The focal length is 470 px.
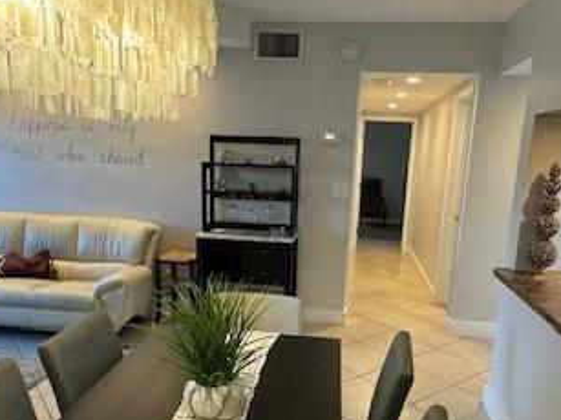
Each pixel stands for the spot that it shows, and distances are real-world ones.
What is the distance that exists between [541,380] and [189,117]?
3426mm

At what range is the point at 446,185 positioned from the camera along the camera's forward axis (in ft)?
17.1

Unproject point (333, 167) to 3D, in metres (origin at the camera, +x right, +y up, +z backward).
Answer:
(0.48, 0.35, -4.24)

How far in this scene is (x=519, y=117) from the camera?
155 inches

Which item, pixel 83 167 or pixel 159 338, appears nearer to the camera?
pixel 159 338

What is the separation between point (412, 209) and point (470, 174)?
398 centimetres

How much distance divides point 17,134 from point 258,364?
12.7ft

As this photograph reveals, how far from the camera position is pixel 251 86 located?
426 centimetres

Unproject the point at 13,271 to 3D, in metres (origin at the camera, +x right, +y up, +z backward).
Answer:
(-2.20, -0.54, -3.98)

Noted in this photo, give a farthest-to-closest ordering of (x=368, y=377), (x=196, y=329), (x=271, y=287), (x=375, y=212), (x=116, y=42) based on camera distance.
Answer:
(x=375, y=212) > (x=271, y=287) > (x=368, y=377) > (x=116, y=42) > (x=196, y=329)

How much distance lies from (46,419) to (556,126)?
10.8ft

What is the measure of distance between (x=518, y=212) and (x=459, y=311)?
5.36ft

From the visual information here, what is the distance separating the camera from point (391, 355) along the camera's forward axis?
64.6 inches

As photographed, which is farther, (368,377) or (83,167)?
(83,167)

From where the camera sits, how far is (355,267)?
21.7ft

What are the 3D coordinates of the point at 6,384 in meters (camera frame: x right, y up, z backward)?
(-0.82, -0.53, -1.41)

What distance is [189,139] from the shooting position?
4.39 metres

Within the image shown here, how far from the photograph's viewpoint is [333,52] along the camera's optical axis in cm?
413

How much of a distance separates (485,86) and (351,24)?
1.21m

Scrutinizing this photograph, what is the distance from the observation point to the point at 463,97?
15.3ft

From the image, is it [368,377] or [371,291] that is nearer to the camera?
[368,377]

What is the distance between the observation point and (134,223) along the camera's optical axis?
14.1 ft

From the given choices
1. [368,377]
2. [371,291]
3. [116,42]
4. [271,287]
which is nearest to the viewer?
[116,42]
